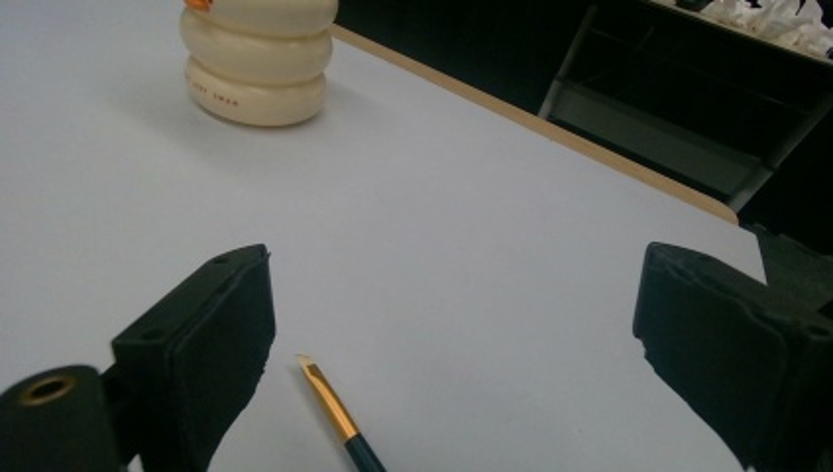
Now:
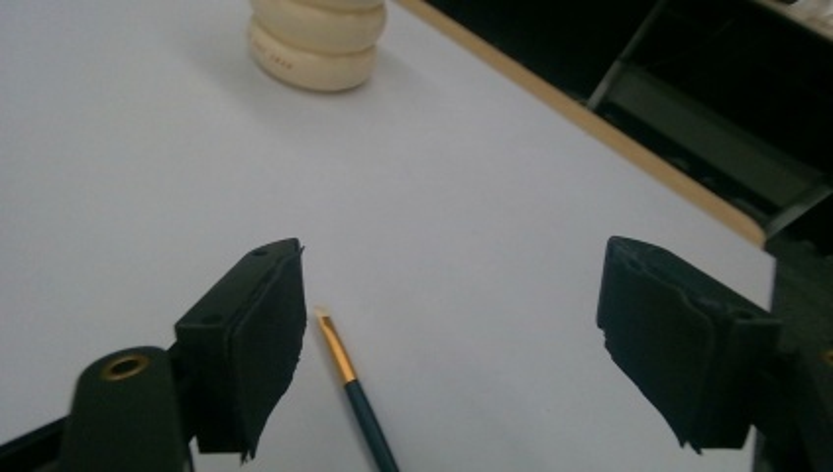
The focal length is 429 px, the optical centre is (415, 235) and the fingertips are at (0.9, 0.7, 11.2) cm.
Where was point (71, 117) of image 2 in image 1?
out of view
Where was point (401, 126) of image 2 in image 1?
[364, 152]
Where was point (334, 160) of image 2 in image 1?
[297, 193]
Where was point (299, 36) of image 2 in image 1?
[242, 70]
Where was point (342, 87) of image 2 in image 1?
[296, 120]
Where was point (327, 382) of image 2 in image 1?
[322, 440]
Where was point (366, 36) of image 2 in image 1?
[314, 64]
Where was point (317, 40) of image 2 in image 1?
[262, 72]
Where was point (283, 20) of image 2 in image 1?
[223, 55]
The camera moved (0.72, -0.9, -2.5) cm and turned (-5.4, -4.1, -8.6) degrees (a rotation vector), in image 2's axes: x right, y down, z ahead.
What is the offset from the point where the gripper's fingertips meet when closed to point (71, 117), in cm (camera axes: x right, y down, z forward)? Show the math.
Same point in image 1: out of view, so can't triangulate
Depth by eye ≈ 24.9 cm
Right of the camera ≈ -20.2 cm
Down from the camera ≈ -7.0 cm
Offset = (right, down, depth) - fingertips = (-20.2, -7.0, 24.9) - (0.9, 0.7, 11.2) = (-21.1, -7.7, 13.7) cm
Between the fingers? no
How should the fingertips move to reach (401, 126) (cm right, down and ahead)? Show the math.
Same point in image 1: (364, 152)
Lens distortion: small
Without the rotation = (364, 152) rotated by (5.4, 4.1, 8.6) degrees = (410, 105)
Parallax in y = 105 - 126 = -21 px
Pixels from centre = 105 - 235 = -130 px
Depth = (focal length · move down - pixels from centre · move ahead) / parallax = (429 · (-0.9) - (-130) · (-2.5)) / (-21) = (-386.1 - 325) / (-21) = -711.1 / (-21) = 33.9 cm
Right of the camera = (x - centre x) · depth / focal length = (401 - 415) · 33.9 / 429 = -1.1 cm
Down from the camera = (y - centre y) · depth / focal length = (126 - 235) · 33.9 / 429 = -8.6 cm
Offset = (right, down, depth) - fingertips = (-1.1, -8.6, 33.9) - (0.9, 0.7, 11.2) = (-2.0, -9.3, 22.7) cm
Between the fingers? no
